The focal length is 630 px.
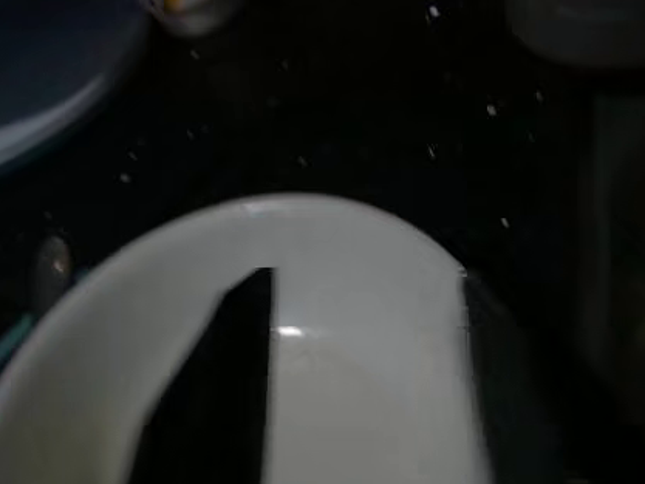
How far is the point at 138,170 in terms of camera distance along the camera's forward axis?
338 mm

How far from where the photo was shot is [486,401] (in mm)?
90

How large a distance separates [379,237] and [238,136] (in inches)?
6.52

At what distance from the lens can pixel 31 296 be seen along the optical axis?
29.5 centimetres

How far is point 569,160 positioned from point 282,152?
0.135 metres

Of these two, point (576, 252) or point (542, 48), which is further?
point (542, 48)

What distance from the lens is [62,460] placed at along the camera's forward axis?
190mm

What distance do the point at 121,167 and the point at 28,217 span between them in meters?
0.057

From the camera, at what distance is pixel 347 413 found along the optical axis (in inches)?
7.60

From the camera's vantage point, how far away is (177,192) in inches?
12.45

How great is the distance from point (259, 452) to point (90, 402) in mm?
139

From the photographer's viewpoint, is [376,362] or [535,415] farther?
[376,362]

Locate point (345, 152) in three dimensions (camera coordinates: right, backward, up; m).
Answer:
(0.011, -0.298, 0.044)

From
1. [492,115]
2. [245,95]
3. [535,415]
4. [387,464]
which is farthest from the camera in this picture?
[245,95]

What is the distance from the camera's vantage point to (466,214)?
0.254 metres

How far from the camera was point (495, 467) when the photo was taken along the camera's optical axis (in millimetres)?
83

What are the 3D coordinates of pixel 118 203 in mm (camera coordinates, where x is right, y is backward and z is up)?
(-108, -325, 21)

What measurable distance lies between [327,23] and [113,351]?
0.254m

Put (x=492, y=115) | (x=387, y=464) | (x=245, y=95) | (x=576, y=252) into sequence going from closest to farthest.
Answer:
(x=387, y=464) → (x=576, y=252) → (x=492, y=115) → (x=245, y=95)

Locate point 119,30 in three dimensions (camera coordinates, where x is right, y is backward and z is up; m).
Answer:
(-0.140, -0.415, 0.146)

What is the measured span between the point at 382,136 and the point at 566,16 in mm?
98

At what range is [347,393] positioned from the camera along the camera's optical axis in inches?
7.76

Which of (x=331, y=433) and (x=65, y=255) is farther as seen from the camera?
(x=65, y=255)
